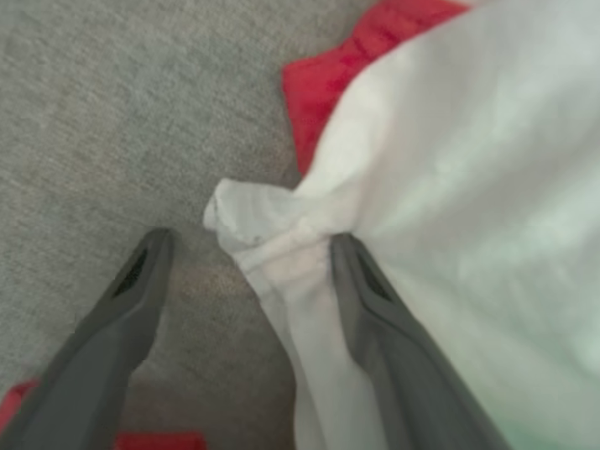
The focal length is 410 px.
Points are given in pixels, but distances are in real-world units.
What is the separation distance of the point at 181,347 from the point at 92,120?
6.7 cm

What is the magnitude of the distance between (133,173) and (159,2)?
1.72 inches

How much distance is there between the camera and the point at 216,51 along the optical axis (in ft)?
0.328

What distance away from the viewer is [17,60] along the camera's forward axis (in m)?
0.092

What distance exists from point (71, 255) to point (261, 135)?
0.061 metres

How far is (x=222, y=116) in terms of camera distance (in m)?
0.104

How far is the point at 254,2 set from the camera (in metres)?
0.098

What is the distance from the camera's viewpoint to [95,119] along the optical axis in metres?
0.100

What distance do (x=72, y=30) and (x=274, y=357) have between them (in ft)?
0.336

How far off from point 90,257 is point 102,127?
0.036 meters

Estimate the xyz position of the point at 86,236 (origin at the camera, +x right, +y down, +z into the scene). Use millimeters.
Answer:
(-58, 3, 106)

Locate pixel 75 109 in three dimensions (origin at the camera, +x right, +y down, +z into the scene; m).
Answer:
(-0.058, -0.030, 0.098)

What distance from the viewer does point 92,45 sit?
3.75 inches

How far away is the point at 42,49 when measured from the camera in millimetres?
93

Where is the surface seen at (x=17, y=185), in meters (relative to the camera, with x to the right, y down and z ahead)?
(-0.075, -0.010, 0.100)

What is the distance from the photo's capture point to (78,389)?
0.207 feet

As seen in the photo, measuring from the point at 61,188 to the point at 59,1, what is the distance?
0.156 feet

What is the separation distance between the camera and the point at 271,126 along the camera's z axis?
0.348 feet
